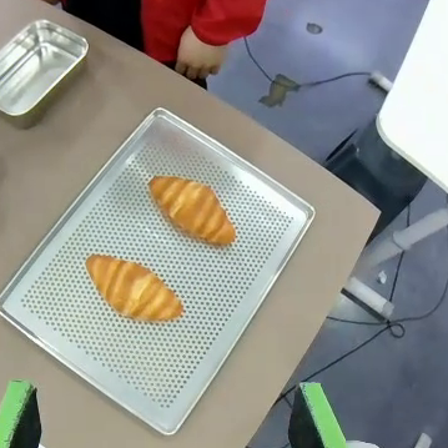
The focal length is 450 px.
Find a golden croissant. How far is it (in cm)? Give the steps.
Position in the image: (131, 287)
Edge pixels: (95, 254), (165, 320)
Size in the image = √((165 - 95)² + (320 - 254)²) = 96 px
Physical size ≈ 13.1 cm
Depth = focal length · physical size / size in the image = 450 · 13.1 / 96 = 61.4 cm
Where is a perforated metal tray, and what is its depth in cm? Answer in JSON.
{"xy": [156, 368], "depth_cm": 61.0}
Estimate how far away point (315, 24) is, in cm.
194.6
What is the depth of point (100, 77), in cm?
72.3
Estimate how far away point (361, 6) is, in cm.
202.7
